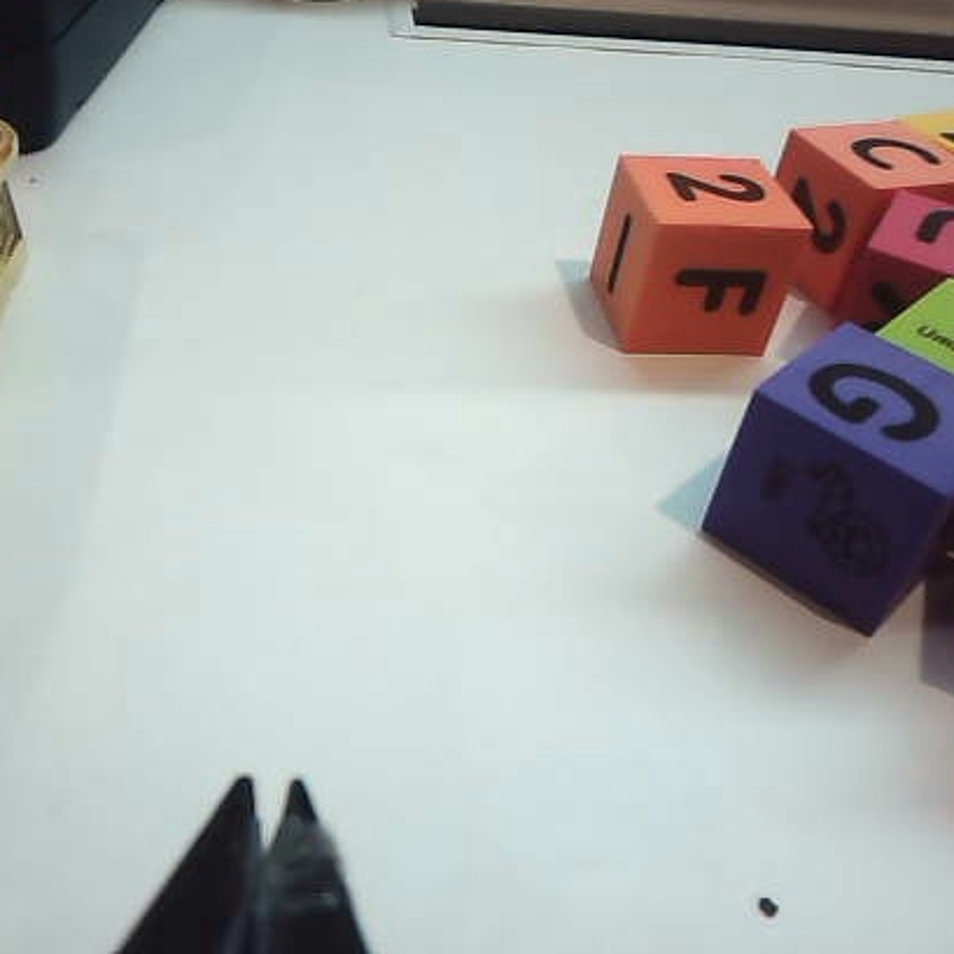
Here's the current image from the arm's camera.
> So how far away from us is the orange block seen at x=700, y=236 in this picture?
33.7 centimeters
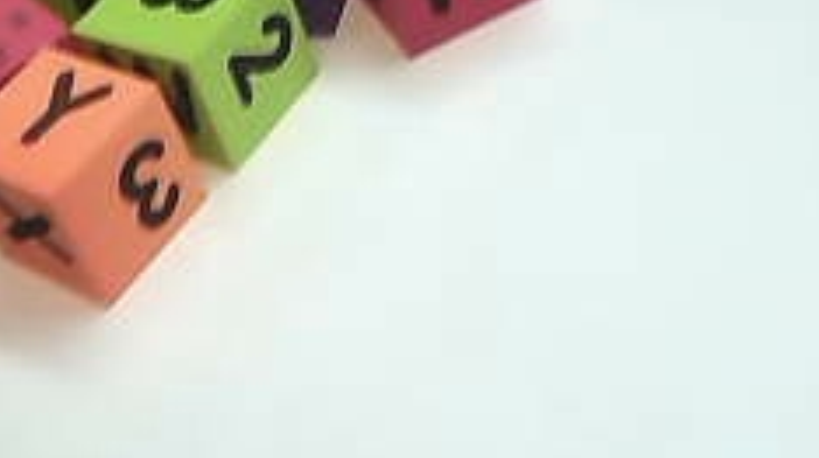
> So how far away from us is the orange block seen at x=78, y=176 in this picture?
45.8 centimeters
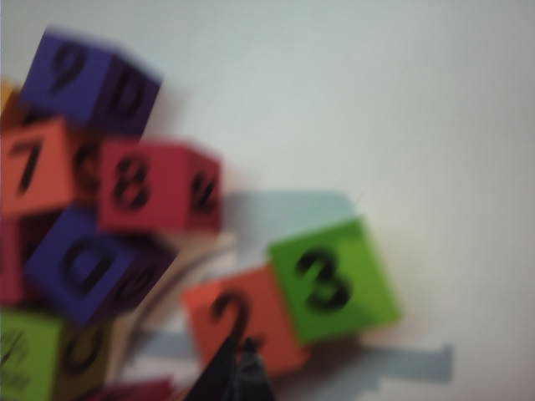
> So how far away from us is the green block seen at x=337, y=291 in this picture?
16.9 centimeters
